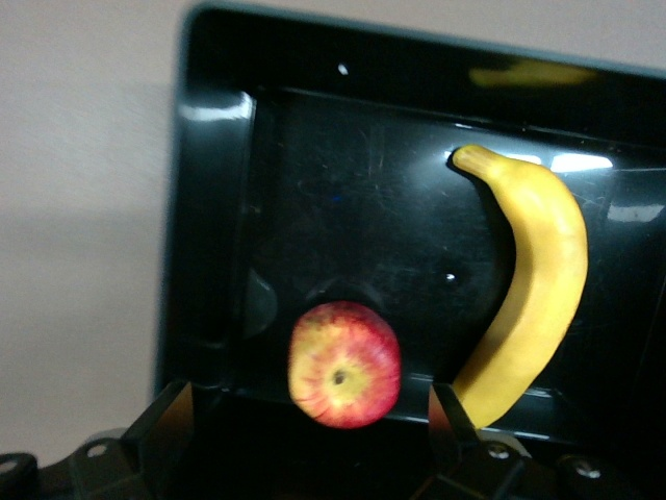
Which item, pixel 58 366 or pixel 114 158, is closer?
pixel 114 158

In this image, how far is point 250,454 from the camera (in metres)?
0.244

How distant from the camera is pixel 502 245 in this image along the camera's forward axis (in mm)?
277

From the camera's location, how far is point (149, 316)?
29.2 centimetres

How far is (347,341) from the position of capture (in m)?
0.224

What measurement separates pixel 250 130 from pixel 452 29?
0.146 m

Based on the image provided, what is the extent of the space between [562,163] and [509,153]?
37 mm

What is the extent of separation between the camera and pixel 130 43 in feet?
0.860

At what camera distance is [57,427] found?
1.015 feet

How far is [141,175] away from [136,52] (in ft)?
0.261

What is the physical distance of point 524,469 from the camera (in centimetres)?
10.0

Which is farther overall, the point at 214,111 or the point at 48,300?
the point at 48,300

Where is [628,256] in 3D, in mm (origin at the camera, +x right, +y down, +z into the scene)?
(202, 2, 277)

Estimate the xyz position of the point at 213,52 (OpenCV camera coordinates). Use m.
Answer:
(-0.059, -0.096, 0.191)

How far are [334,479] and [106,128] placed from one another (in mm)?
269

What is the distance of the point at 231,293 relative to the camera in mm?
283

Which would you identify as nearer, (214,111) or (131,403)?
(214,111)

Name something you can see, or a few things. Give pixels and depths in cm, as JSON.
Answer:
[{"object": "red apple", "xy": [343, 364], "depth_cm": 22.3}]
